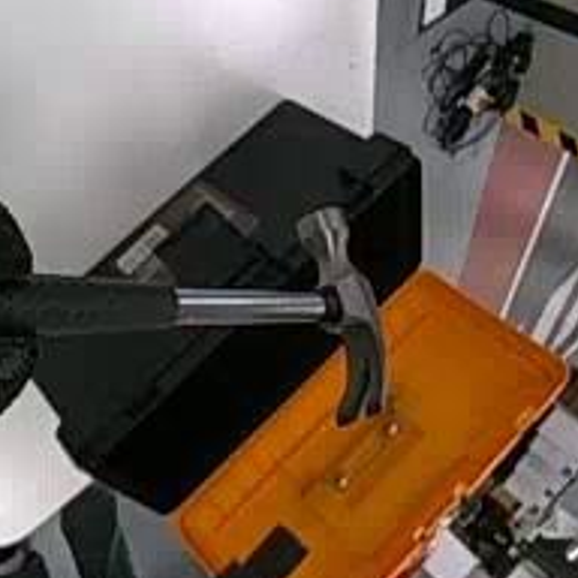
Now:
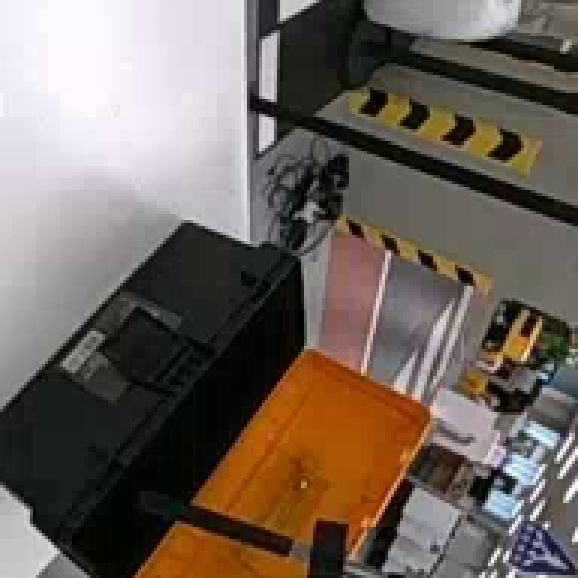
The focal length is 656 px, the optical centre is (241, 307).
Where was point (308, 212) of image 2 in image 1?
[474, 99]
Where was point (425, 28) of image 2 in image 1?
out of view
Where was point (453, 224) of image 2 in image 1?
out of view
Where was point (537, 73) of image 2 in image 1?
out of view
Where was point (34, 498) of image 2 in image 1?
[64, 408]
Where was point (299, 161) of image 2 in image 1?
[471, 38]
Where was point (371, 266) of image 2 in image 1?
[542, 167]
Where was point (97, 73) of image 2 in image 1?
out of view
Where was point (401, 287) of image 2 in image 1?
[576, 194]
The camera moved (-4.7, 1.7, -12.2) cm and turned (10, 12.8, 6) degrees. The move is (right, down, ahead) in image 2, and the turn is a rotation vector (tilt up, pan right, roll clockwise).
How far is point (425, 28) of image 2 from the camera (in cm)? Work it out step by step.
Match in image 1: out of view, so can't triangulate
Depth by eye ≈ 235.6 cm
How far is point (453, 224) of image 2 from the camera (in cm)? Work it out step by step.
Match in image 1: out of view, so can't triangulate
Depth by eye ≈ 279.3 cm
